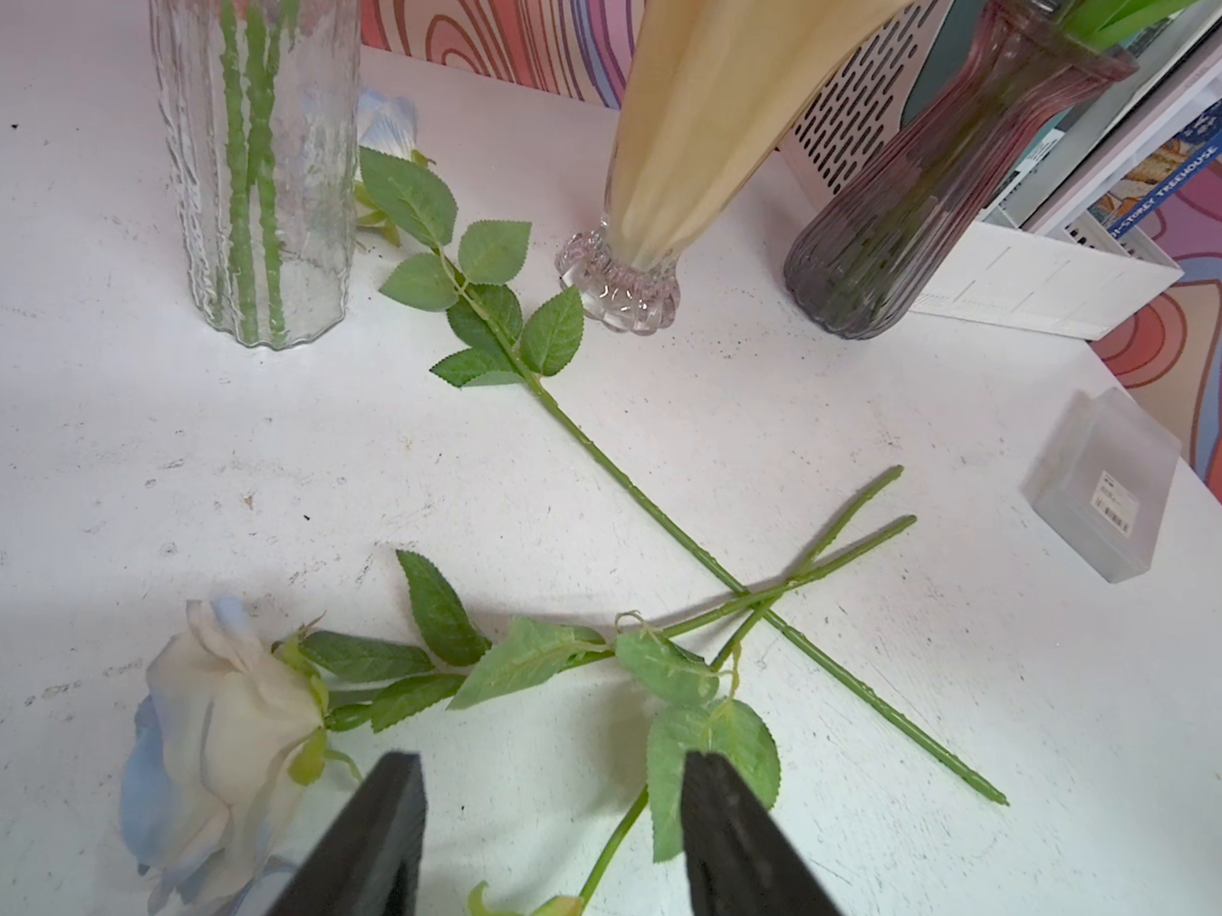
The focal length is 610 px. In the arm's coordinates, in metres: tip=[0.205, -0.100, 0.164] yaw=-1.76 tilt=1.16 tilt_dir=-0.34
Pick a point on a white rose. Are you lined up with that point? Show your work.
White rose: at (228, 718)
Spot straight below the gripper: (405, 881)
Offset right in the image ≈ -0.062 m
Offset up in the image ≈ 0.030 m
Image right, in the arm's axes = (cos(yaw), sin(yaw)) = (cos(-1.76), sin(-1.76)) = (-0.188, -0.982)
Image up, in the arm's axes = (-sin(yaw), cos(yaw)) = (0.982, -0.188)
Move = offset right * image right + offset up * image up = -0.062 * (-0.188, -0.982) + 0.030 * (0.982, -0.188) = (0.041, 0.055) m
Target = tip + move = (0.205, -0.100) + (0.041, 0.055) = (0.246, -0.045) m
Length of the move = sqrt(0.041^2 + 0.055^2) = 0.069 m
Lined up (within 0.02 m)? 0.069 >= 0.02, so no
